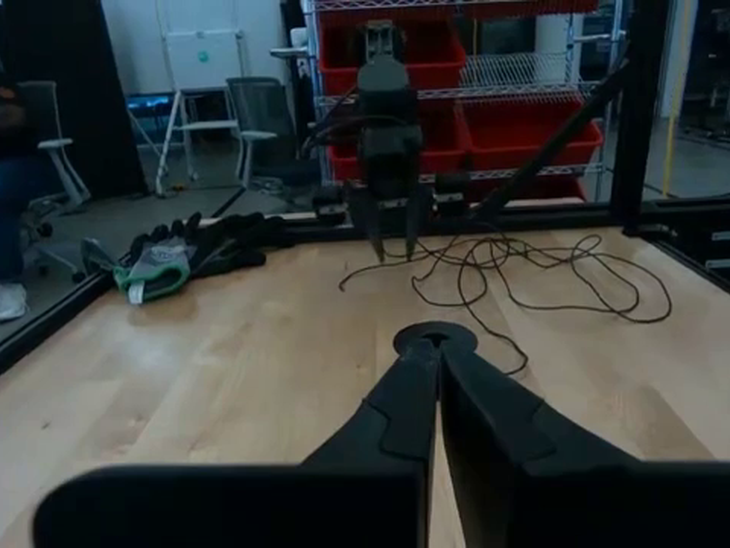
pixel x=438, y=247 further than 0.4 m from cam
yes
What's nearer the camera in this picture, pixel x=370, y=385 or pixel x=158, y=128?
pixel x=370, y=385
From the camera, how far is pixel x=536, y=239?
0.71 m
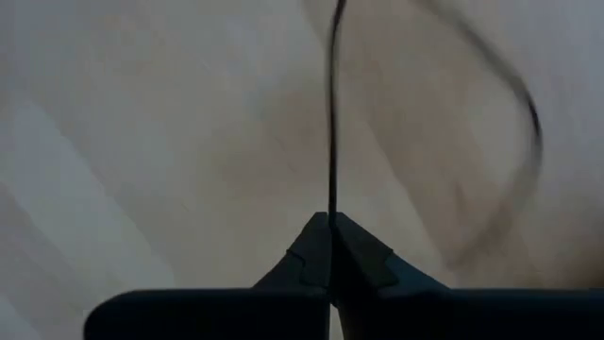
pixel x=272, y=220 further than 0.07 m from cam
yes
What's nearer the camera in this picture, pixel x=326, y=233 or pixel x=381, y=61?
pixel x=326, y=233
From the camera, how far is pixel x=467, y=207?
0.16 m
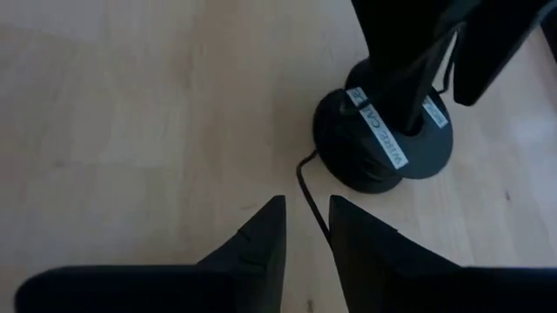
pixel x=69, y=205 further than 0.2 m from cam
no
What's nearer the camera in this picture, pixel x=462, y=109 or pixel x=321, y=166?
pixel x=321, y=166
From the camera, how far is pixel x=295, y=102?
0.16 m
